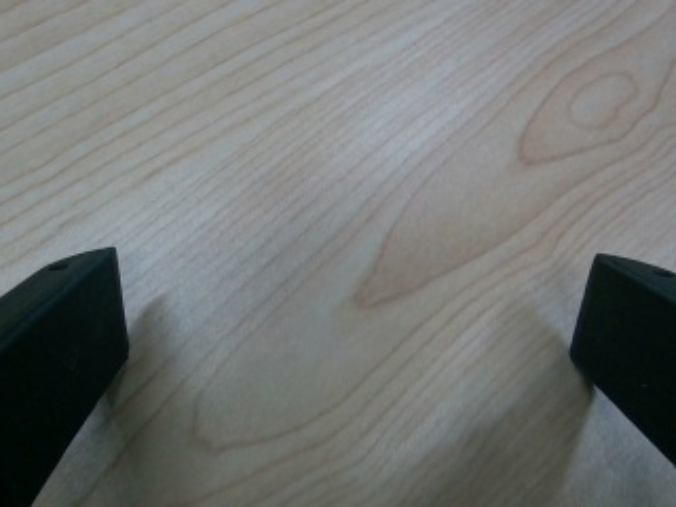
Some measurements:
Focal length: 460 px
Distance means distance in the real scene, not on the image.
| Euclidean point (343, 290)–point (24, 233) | 3 inches. |
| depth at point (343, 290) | 4 inches. |
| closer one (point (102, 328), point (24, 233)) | Point (102, 328). |
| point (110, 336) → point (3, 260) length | 2 inches. |
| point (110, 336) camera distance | 3 inches. |
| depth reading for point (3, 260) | 4 inches. |
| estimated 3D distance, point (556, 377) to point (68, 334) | 4 inches. |
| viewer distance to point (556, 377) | 4 inches. |
